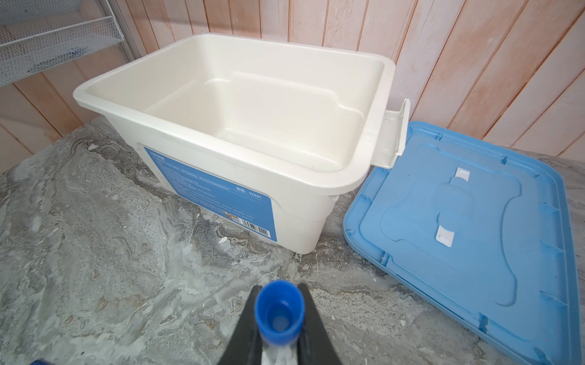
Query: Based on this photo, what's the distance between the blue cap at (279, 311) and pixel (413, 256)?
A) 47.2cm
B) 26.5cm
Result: B
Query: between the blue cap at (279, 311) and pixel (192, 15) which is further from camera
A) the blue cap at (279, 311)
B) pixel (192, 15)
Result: B
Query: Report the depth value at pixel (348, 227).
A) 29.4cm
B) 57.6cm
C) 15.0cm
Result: A
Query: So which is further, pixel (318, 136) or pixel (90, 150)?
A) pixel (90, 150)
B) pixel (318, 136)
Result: A
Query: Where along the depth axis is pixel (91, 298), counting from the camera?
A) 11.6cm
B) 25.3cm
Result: B
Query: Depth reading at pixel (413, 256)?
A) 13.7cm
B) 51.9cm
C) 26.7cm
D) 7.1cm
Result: C
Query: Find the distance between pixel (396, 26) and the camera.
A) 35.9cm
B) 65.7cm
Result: A
